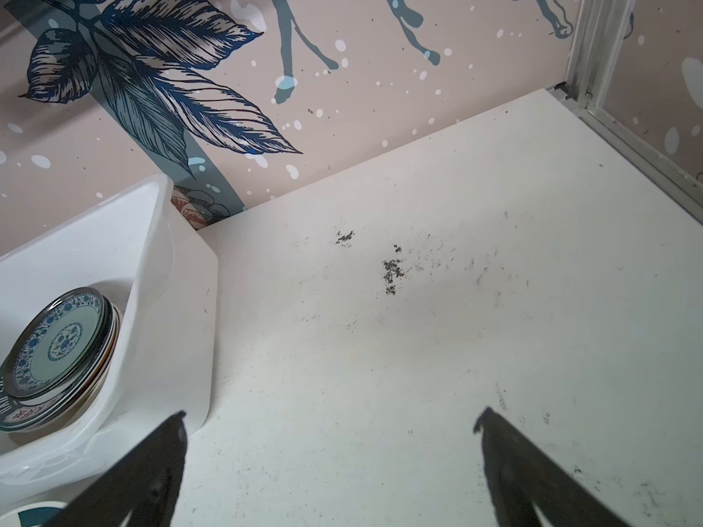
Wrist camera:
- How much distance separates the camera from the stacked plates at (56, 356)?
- 0.400 meters
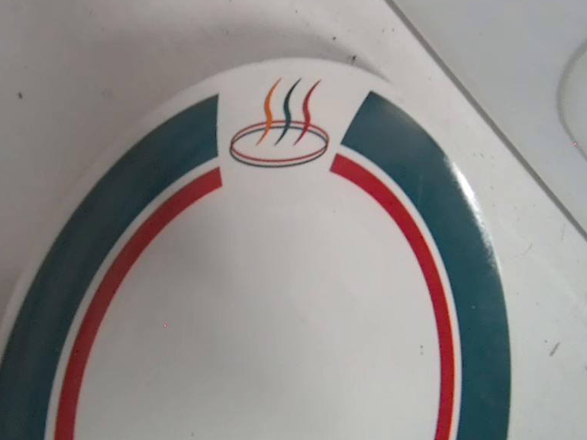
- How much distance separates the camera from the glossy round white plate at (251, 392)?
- 0.149 meters
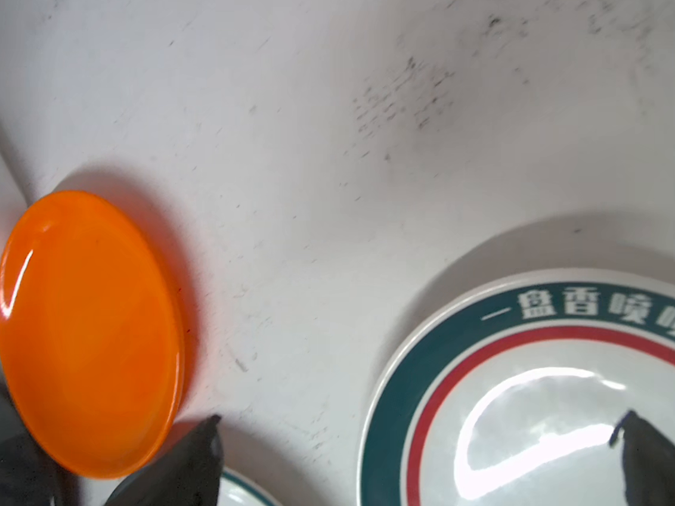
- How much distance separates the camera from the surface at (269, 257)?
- 0.212 meters
